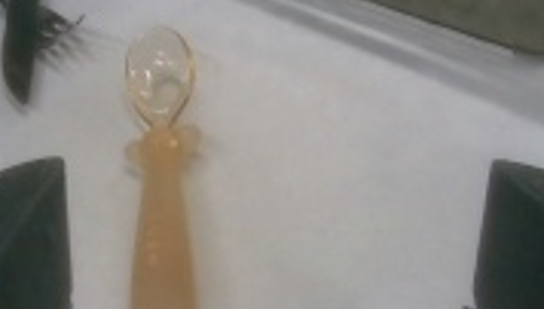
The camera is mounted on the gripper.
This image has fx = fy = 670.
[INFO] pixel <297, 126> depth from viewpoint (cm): 23
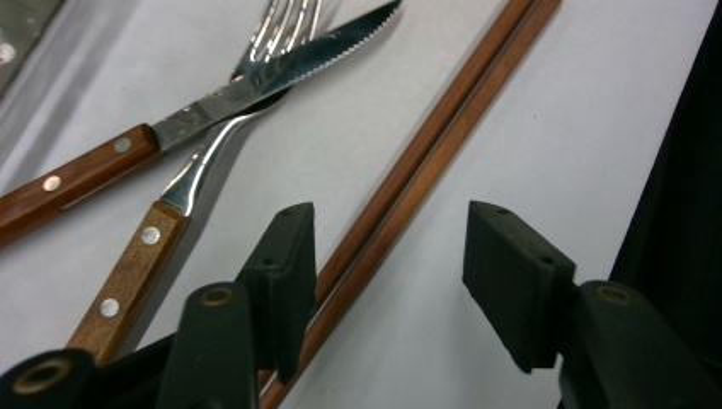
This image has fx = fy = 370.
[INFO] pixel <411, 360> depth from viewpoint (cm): 13
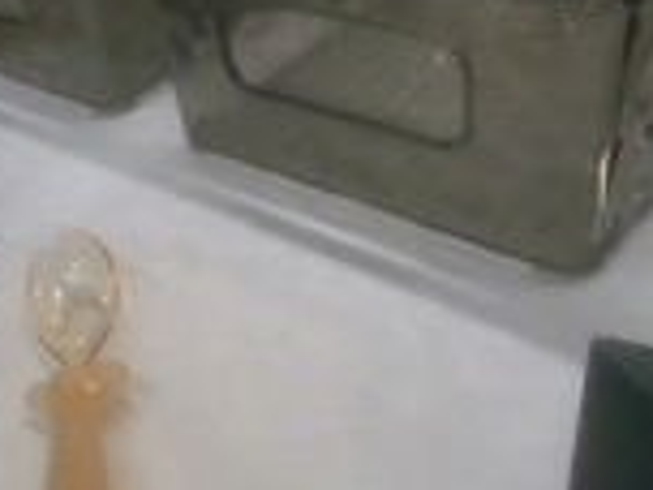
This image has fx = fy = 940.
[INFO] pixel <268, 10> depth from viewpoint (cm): 27
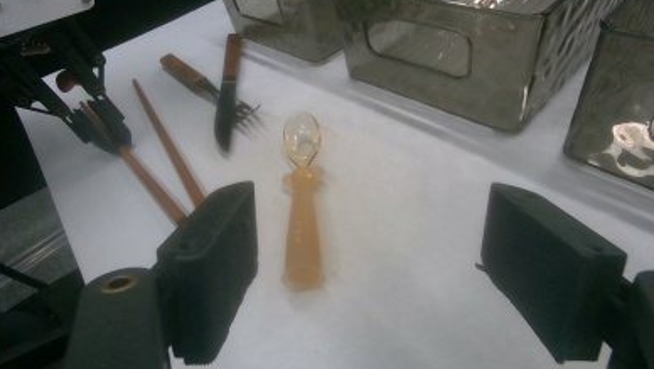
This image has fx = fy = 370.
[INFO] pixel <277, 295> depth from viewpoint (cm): 19
